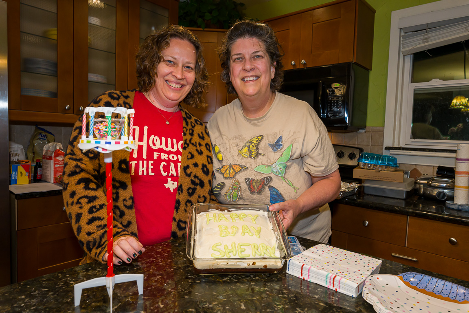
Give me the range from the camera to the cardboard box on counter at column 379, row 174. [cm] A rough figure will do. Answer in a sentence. In this image, the depth of the cardboard box on counter at column 379, row 174 is roughly 197 centimeters.
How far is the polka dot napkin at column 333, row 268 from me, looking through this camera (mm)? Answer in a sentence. The range from the camera to the polka dot napkin at column 333, row 268 is 805 millimeters.
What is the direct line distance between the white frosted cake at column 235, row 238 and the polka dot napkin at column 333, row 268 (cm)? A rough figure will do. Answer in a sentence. The real-world distance between the white frosted cake at column 235, row 238 and the polka dot napkin at column 333, row 268 is approximately 23 centimeters.
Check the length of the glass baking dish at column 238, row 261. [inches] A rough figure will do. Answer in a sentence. Lengthwise, the glass baking dish at column 238, row 261 comes in at around 9 inches.
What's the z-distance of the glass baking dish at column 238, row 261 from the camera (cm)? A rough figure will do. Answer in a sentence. The distance from the camera to the glass baking dish at column 238, row 261 is 79 centimeters.
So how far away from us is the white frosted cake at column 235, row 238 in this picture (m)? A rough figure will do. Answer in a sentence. Measured from the camera, the white frosted cake at column 235, row 238 is 0.86 meters away.
